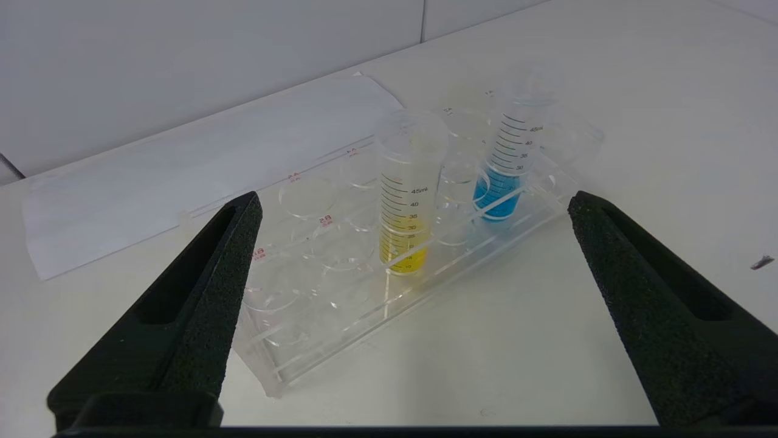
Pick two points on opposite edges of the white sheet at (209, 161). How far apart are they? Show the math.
Physical span ≈ 30.9 cm
Edge pixels: (25, 235), (386, 90)
Span in pixels = sqrt((386 - 25)^2 + (235 - 90)^2) = 389 px
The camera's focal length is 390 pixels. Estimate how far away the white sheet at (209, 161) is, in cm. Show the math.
Distance from the camera = focal length * physical span / span in pixels = 390 * 30.9 / 389 = 31.0 cm
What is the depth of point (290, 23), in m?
0.351
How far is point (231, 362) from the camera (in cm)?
22.4
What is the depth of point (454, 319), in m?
0.244
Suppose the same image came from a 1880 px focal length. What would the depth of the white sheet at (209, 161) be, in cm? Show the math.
Distance from the camera = focal length * physical span / span in pixels = 1880 * 30.9 / 389 = 149.3 cm
